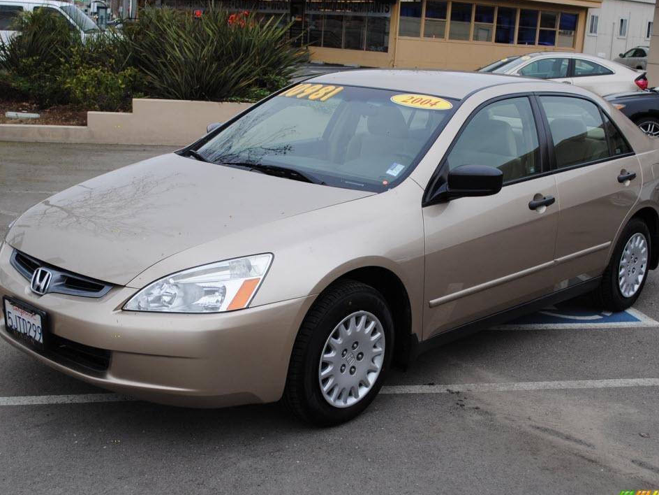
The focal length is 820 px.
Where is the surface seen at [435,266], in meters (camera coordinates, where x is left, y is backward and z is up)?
(-0.55, -4.25, -0.10)

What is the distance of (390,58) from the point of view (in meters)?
28.9

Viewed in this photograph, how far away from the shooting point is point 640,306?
6239 millimetres

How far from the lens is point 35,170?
10493mm

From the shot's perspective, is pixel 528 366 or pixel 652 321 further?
pixel 652 321

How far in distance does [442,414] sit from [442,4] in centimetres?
2714

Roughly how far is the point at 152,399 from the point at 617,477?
82.5 inches

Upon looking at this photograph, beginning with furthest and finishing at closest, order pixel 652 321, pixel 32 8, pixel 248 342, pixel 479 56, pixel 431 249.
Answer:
pixel 479 56 > pixel 32 8 > pixel 652 321 > pixel 431 249 > pixel 248 342

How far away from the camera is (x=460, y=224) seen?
4368 millimetres

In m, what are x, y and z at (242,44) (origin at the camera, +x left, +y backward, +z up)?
(1.44, -13.65, 3.37)

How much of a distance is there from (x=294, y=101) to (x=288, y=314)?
2102mm

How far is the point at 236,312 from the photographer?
3443 mm

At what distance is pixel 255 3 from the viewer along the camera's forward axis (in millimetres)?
32176

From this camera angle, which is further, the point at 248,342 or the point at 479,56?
the point at 479,56

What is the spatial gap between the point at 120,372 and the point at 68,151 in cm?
926

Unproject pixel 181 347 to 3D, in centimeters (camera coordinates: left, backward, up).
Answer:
(61, -339, -41)

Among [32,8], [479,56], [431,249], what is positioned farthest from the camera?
[479,56]

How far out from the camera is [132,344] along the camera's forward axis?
3.41 meters

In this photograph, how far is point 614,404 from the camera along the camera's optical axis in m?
4.46

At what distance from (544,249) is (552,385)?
2.68 ft

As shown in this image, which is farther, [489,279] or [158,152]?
[158,152]

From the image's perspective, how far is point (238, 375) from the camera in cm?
350

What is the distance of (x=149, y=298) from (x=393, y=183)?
1.46 m
